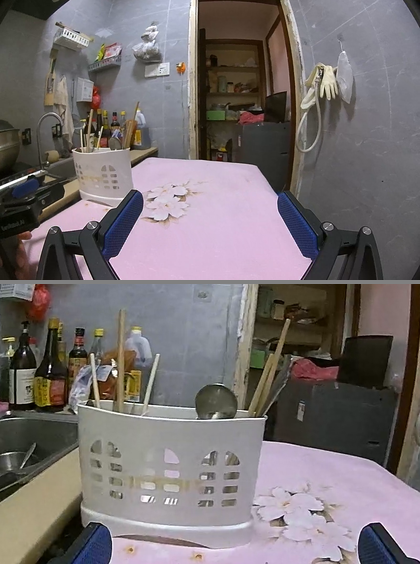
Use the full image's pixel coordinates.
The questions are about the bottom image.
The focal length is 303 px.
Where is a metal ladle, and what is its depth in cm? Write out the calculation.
Location: (216, 402)
Edge pixels: (194, 401), (237, 401)
Size in pixels = 237 − 194 = 43 px
True size ≈ 4.3 cm
Depth = focal length × true size ÷ size in pixels = 303 × 4.3 ÷ 43 = 30.3 cm
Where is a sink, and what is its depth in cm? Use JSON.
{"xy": [4, 438], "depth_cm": 64.6}
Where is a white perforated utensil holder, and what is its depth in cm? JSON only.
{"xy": [171, 475], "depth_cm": 26.5}
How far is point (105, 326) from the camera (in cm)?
88.2
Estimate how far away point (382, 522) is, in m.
0.36
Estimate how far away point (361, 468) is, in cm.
57.9
